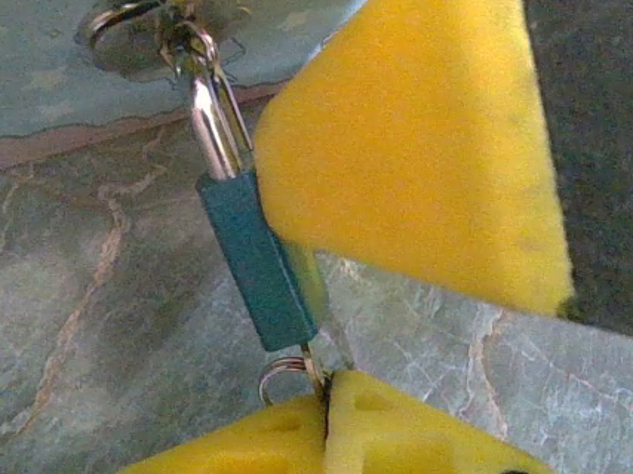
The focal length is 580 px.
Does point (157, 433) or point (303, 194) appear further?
point (157, 433)

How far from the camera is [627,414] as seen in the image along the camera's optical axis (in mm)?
171

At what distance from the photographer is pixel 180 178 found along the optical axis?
117 millimetres

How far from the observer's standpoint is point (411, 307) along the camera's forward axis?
140 millimetres

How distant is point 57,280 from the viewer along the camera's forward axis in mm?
101

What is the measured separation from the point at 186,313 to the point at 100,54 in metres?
0.053

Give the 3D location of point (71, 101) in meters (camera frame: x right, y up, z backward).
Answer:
(-0.037, 0.021, -0.087)

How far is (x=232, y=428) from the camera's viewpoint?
0.259 feet

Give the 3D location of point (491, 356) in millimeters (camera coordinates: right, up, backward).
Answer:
(44, -30, -149)

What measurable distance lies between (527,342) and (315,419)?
0.094 m

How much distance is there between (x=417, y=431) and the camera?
0.234 feet

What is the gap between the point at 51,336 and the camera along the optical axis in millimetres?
98

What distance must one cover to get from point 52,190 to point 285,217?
0.056 meters

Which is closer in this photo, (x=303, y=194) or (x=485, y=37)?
(x=485, y=37)

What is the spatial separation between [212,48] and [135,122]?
0.125 feet

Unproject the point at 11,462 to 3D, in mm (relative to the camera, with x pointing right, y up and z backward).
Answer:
(-47, -34, -91)

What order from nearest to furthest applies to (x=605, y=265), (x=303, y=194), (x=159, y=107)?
(x=605, y=265) < (x=303, y=194) < (x=159, y=107)

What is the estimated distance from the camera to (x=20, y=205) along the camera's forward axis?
101 mm

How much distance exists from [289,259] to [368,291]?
0.184ft

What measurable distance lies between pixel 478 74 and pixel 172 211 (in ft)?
0.267

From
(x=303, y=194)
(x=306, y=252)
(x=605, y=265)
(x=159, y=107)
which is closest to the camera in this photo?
(x=605, y=265)

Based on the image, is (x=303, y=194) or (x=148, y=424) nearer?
(x=303, y=194)

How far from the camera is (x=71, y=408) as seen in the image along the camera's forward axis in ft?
0.319
